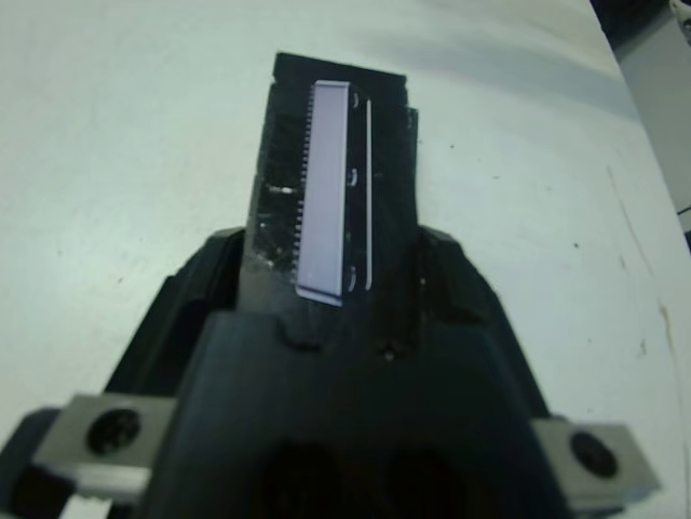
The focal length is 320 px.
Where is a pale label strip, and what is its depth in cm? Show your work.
Location: (327, 189)
Edge pixels: (304, 192), (344, 193)
Span in the image = sqrt((344 - 304)^2 + (193 - 192)^2) = 40 px
Real span ≈ 1.4 cm
Depth = focal length * real span / span in the image = 320 * 1.4 / 40 = 11.2 cm
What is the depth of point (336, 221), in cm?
10.4
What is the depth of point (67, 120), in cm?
14.9
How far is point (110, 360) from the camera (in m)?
0.113
